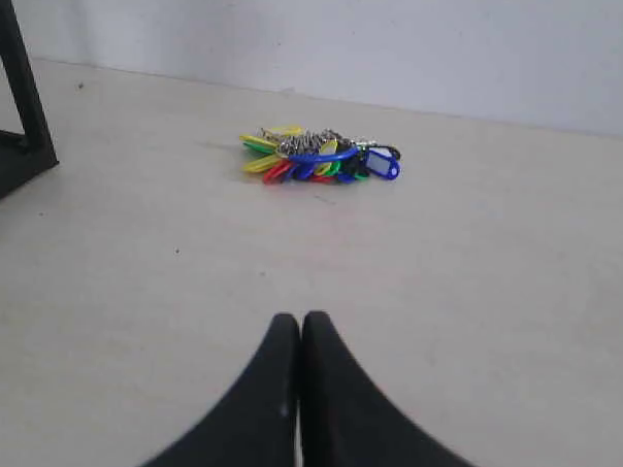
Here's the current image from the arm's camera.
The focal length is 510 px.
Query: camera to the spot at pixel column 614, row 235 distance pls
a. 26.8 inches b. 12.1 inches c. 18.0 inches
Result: c. 18.0 inches
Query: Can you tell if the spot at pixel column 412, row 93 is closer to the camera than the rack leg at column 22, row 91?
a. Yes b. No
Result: b. No
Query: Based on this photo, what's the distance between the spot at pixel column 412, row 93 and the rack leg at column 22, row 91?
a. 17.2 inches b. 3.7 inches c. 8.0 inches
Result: a. 17.2 inches
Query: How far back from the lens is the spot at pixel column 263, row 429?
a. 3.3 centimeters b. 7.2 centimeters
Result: b. 7.2 centimeters
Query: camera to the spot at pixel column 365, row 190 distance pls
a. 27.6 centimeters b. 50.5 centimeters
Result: b. 50.5 centimeters
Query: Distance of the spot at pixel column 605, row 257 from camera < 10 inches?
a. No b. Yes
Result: a. No
